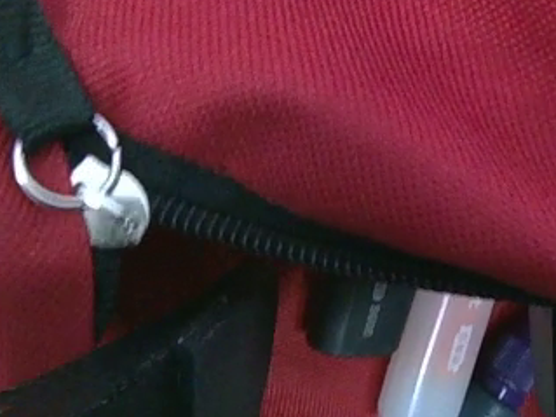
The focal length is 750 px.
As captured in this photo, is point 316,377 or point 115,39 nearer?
point 115,39

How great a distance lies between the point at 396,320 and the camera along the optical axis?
0.589ft

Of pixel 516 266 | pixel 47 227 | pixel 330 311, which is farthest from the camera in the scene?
pixel 330 311

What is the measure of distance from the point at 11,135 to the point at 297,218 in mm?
44

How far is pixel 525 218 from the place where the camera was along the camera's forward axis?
0.326 ft

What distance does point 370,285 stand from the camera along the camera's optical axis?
172 millimetres

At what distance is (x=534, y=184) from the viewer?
10.1 cm

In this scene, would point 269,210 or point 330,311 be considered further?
point 330,311

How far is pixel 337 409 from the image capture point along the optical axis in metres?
0.193

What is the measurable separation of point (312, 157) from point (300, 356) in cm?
8.6

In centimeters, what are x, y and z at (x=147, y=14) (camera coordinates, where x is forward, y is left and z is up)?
(11.8, 1.9, 2.9)

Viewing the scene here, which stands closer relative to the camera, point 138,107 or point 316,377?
point 138,107

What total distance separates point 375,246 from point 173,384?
0.036 meters

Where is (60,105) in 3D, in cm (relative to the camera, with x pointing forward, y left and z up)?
(11.8, 3.1, 1.5)

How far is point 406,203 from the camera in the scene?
0.343 ft

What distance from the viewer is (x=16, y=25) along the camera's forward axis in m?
0.119

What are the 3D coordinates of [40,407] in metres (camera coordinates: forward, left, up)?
(0.083, 0.023, -0.020)

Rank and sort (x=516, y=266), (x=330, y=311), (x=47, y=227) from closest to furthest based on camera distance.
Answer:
(x=516, y=266), (x=47, y=227), (x=330, y=311)

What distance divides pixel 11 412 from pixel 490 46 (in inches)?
2.88

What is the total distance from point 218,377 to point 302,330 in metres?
0.071

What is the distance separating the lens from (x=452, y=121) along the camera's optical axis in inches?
4.13

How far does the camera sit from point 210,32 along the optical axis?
11.4 cm

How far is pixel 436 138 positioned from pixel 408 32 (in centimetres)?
1.7
